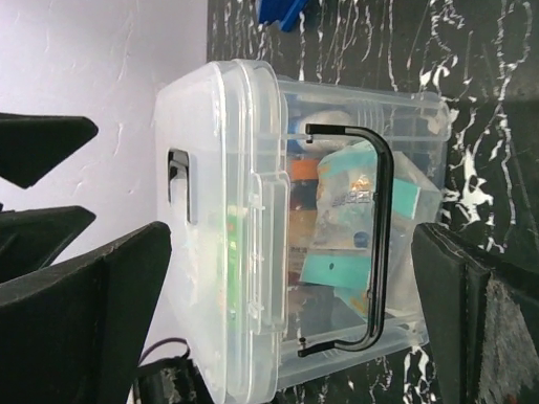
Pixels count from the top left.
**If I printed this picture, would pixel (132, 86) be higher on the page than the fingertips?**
Yes.

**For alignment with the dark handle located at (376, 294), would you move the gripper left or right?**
Right.

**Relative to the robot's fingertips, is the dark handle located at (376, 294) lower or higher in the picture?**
Lower.

